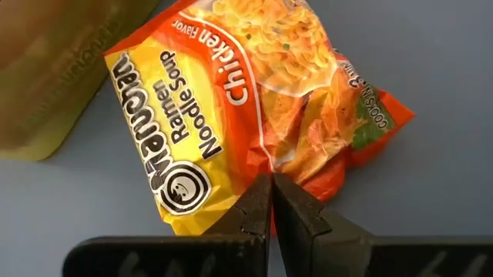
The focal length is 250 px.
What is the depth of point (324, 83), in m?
0.107
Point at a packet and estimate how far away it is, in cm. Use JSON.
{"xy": [249, 102], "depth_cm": 10.7}
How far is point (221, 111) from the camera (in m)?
0.108
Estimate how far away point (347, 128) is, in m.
0.106
